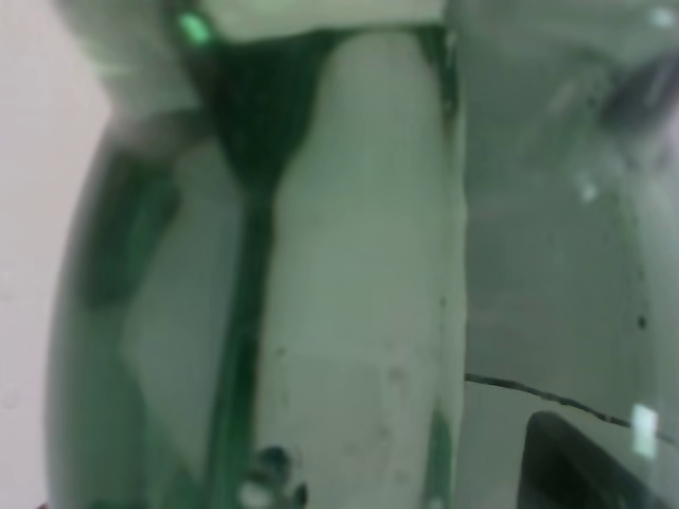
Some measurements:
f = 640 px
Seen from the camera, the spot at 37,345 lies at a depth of 9.6 inches.
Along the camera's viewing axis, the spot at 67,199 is 9.5 inches out.
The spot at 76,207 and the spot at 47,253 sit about 0.8 inches from each other.
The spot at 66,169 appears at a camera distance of 9.3 inches.
